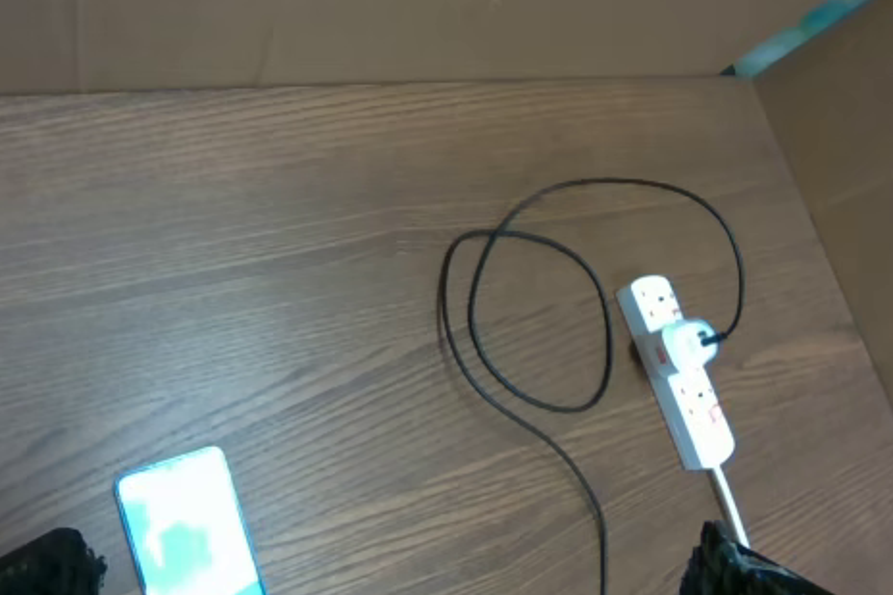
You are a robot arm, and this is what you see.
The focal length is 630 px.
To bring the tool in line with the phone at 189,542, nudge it left.
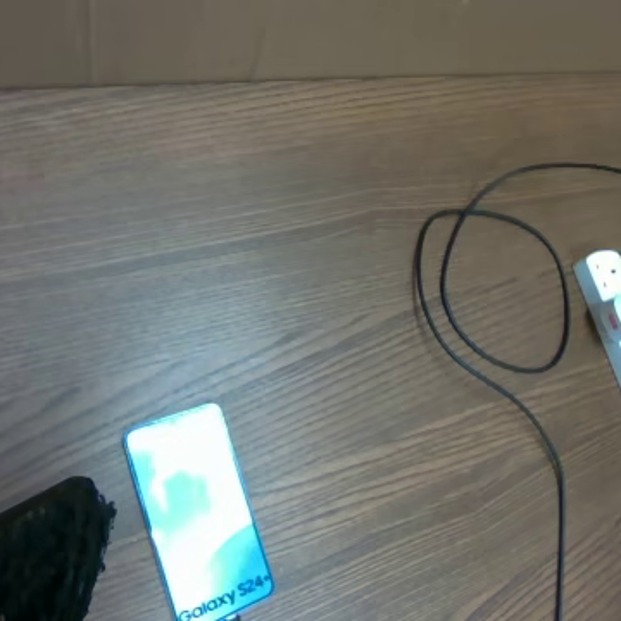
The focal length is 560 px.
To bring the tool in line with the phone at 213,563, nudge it left.
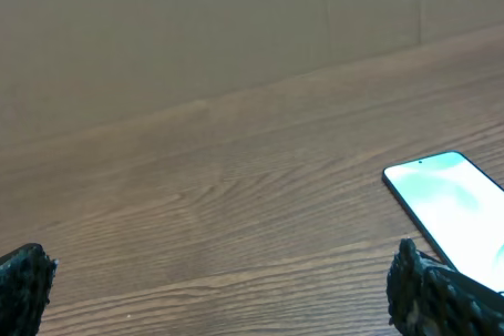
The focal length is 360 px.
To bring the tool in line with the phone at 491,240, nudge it right.
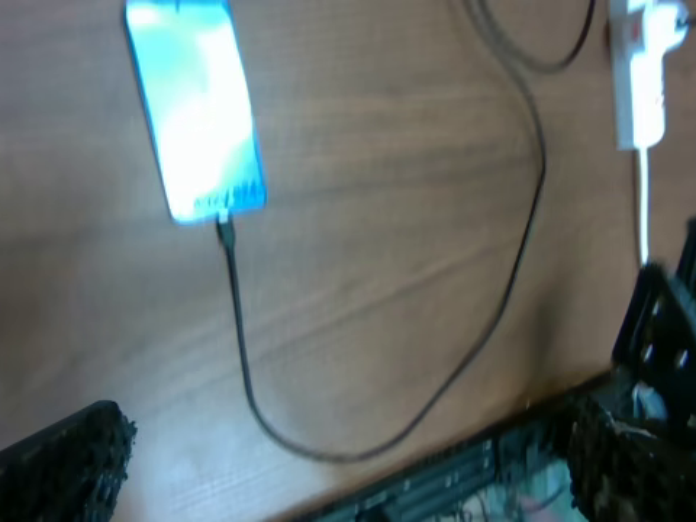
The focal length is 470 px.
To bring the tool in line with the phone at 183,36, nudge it left.
